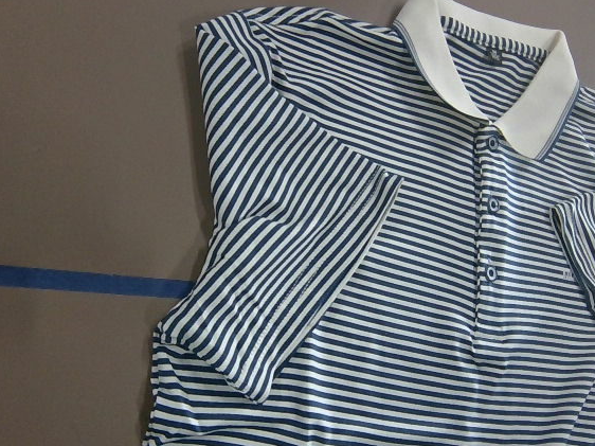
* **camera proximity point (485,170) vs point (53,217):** Point (53,217).
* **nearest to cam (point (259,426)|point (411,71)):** Point (259,426).
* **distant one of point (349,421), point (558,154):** Point (558,154).
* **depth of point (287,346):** 10.9 inches.
